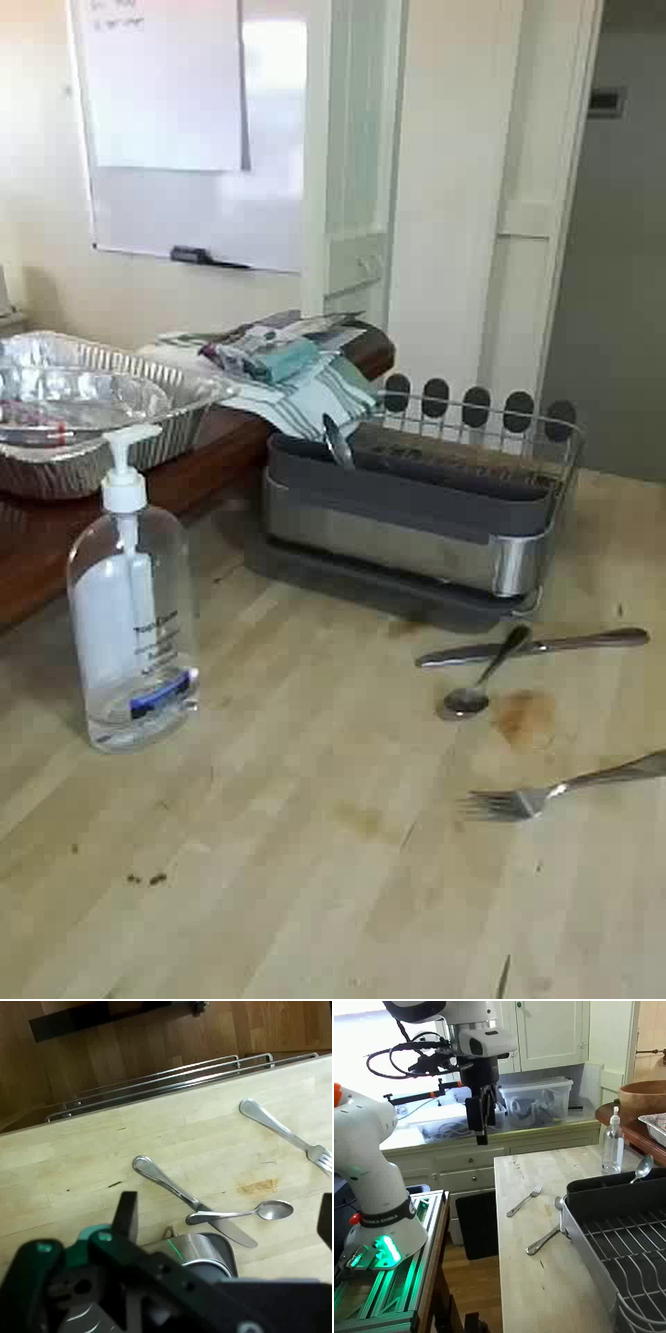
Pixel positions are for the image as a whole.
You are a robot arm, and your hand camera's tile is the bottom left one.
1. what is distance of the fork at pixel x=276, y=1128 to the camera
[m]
The depth is 0.495 m.
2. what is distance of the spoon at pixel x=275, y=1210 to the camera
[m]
The depth is 0.538 m.
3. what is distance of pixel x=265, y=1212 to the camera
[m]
The depth is 0.538 m.
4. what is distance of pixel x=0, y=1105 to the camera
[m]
The depth is 1.285 m.
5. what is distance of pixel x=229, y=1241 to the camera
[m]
The depth is 0.543 m.
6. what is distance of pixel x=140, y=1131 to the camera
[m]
The depth is 0.470 m.
